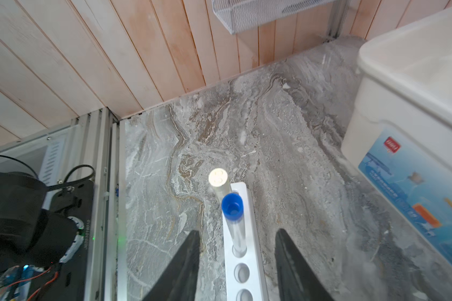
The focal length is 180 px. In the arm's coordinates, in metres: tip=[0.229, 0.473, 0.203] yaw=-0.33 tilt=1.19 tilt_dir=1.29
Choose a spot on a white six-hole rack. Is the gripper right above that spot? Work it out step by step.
White six-hole rack: at (243, 275)
Spot straight below the gripper: (251, 272)
Offset right in the picture ≈ -0.010 m
Offset up in the picture ≈ -0.001 m
Picture right, in the arm's axes = (cos(yaw), sin(yaw)) = (cos(-0.33), sin(-0.33)) = (0.946, -0.324)
Picture up, in the arm's axes = (-sin(yaw), cos(yaw)) = (0.324, 0.946)
Move = offset right × picture right + offset up × picture up = -0.010 × (0.946, -0.324) + (-0.001) × (0.324, 0.946) = (-0.010, 0.002) m
Goal = tip + move = (0.229, 0.473) + (-0.010, 0.002) = (0.219, 0.475) m
Distance to move = √((-0.010)² + 0.002²) = 0.010 m
Lined up (within 0.02 m)? 0.010 < 0.02, so yes
